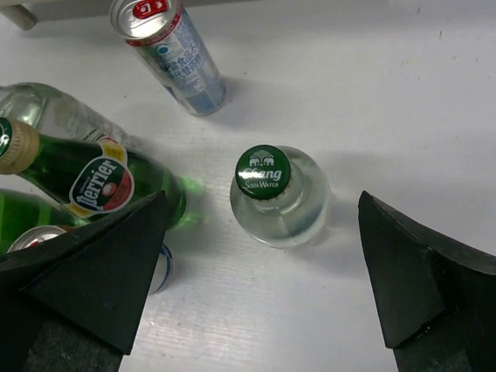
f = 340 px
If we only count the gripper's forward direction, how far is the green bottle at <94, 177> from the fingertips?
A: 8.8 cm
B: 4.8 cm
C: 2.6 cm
B: 4.8 cm

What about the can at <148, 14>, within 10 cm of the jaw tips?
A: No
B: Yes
A: No

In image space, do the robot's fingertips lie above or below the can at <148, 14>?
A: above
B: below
B: below

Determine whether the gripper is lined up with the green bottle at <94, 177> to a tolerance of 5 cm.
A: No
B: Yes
A: No

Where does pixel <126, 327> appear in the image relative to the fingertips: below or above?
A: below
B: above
A: below

